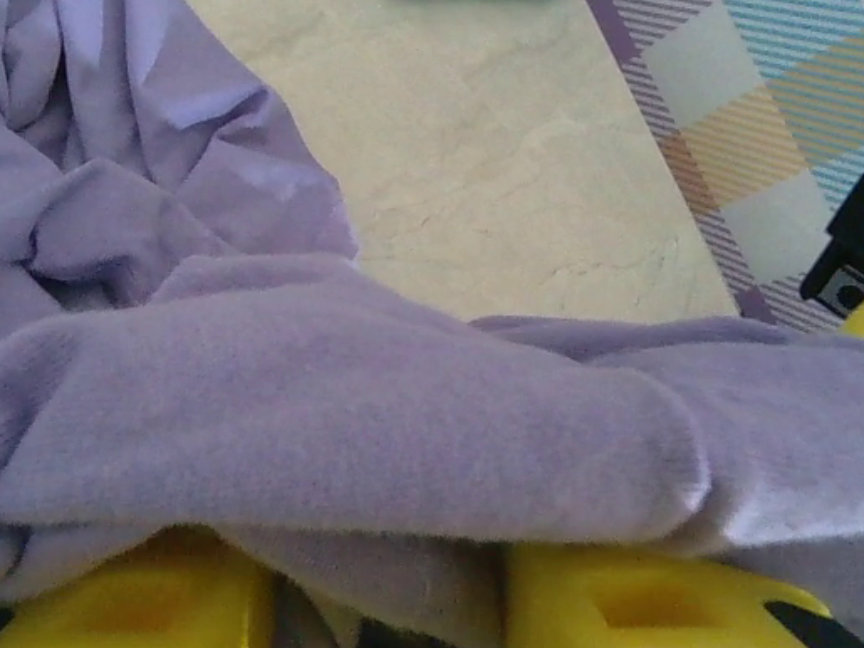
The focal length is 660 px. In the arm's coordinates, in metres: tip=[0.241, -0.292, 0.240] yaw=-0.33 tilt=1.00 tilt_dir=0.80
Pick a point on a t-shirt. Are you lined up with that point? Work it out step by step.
T-shirt: at (324, 420)
Spot straight below the gripper: (385, 538)
Offset right in the picture ≈ -0.027 m
Offset up in the picture ≈ 0.009 m
Picture right, in the arm's axes = (cos(yaw), sin(yaw)) = (cos(-0.33), sin(-0.33)) = (0.946, -0.324)
Picture up, in the arm's axes = (-sin(yaw), cos(yaw)) = (0.324, 0.946)
Move = offset right * picture right + offset up * picture up = -0.027 * (0.946, -0.324) + 0.009 * (0.324, 0.946) = (-0.023, 0.017) m
Target = tip + move = (0.241, -0.292) + (-0.023, 0.017) = (0.218, -0.275) m
Distance to move = sqrt((-0.023)^2 + 0.017^2) = 0.029 m
Lined up (within 0.02 m)? 0.029 >= 0.02, so no
